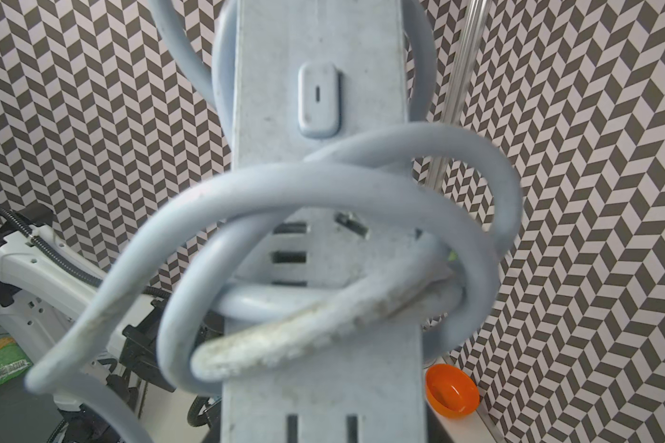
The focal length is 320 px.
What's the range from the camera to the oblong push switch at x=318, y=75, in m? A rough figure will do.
0.08 m
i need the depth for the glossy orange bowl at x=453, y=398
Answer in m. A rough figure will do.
0.69 m
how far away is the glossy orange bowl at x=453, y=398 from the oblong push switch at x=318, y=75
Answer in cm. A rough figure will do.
80 cm
